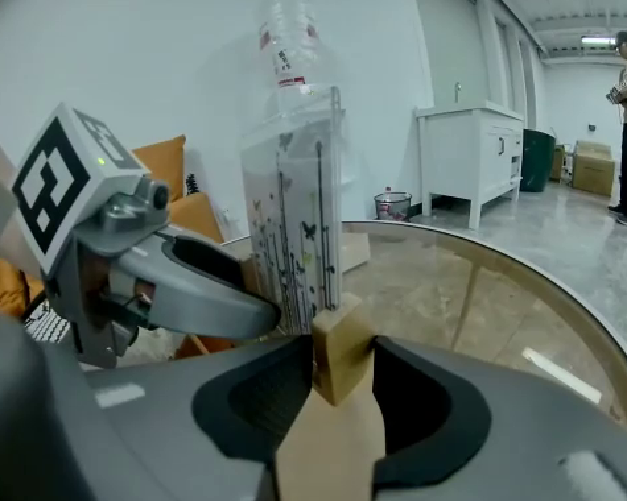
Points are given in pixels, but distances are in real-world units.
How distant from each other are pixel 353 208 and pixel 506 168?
1290mm

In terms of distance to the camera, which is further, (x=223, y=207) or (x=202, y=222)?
(x=223, y=207)

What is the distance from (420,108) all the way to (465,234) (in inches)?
36.29

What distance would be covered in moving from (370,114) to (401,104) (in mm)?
277

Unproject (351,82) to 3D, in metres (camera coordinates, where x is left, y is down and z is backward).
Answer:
(-0.182, -0.927, -0.871)

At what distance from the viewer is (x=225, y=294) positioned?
115mm

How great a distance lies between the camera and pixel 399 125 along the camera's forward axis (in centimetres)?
106.1

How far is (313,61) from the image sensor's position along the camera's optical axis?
0.58 meters

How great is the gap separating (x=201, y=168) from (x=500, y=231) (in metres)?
1.70

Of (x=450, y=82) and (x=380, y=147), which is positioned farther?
(x=450, y=82)

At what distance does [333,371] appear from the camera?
10.1cm

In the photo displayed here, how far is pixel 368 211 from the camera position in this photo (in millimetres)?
1208

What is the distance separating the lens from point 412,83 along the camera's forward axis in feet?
3.19

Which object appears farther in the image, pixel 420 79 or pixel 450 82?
pixel 450 82

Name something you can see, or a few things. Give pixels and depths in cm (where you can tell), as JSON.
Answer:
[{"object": "wooden end block", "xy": [341, 346]}, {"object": "white cabinet", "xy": [481, 156], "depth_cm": 80.2}]

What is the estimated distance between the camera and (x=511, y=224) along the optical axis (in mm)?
926

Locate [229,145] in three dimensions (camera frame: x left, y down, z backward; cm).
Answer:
(40.2, -47.5, -83.4)

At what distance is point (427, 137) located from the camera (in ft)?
3.51
